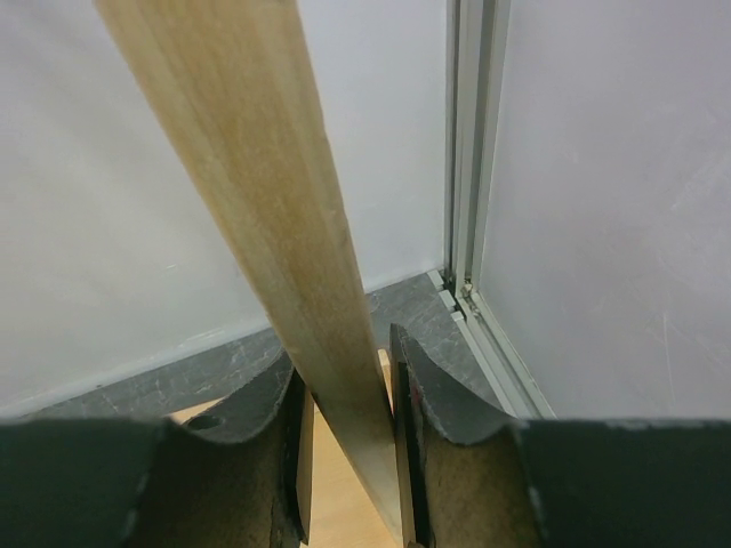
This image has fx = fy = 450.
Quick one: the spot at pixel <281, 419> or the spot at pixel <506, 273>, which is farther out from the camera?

the spot at pixel <506, 273>

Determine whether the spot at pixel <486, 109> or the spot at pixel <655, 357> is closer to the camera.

the spot at pixel <655, 357>

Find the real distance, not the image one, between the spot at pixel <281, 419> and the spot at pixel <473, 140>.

0.317 m

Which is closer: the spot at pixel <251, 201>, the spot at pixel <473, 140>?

the spot at pixel <251, 201>

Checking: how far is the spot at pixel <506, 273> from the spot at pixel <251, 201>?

0.381 m

